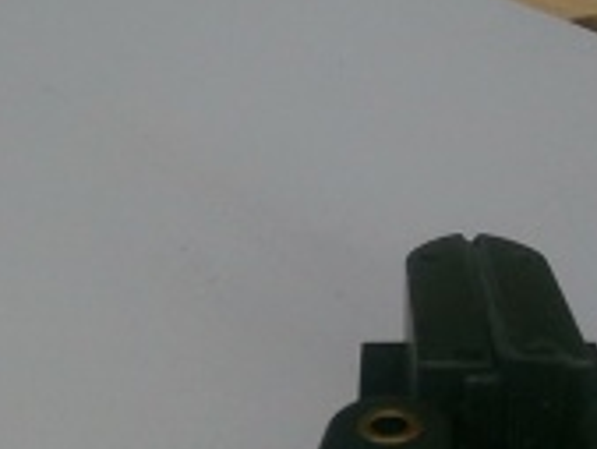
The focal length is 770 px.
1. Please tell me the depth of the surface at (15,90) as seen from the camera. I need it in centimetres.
Looks like 27.8 centimetres.
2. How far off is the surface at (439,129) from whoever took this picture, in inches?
It's 10.1 inches away.
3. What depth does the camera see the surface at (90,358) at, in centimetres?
It's 21.7 centimetres away.
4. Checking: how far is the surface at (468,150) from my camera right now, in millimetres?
251 millimetres, roughly.
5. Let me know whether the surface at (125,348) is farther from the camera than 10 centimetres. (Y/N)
Y.
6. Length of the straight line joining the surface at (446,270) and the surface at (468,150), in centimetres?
Looks like 16.5 centimetres.
